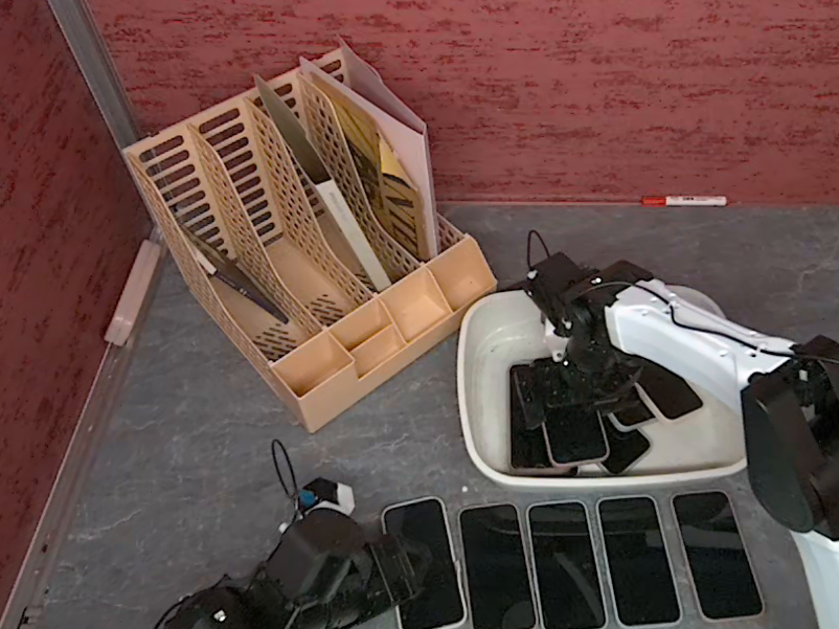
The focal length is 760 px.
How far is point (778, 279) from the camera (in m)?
1.15
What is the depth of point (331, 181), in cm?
84.0
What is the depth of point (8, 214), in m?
0.88
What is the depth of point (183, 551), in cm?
88.1
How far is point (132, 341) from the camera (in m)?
1.08
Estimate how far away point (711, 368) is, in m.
0.62
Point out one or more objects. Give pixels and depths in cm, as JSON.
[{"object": "black notebook in organizer", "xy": [228, 269], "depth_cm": 112.5}, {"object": "beige desk file organizer", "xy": [285, 197], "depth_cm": 107.4}, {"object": "gold patterned folder", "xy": [397, 170], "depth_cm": 92.4}]
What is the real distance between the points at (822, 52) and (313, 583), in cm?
93.0
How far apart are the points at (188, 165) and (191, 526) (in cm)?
44.8
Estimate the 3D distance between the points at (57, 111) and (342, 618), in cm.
73.2
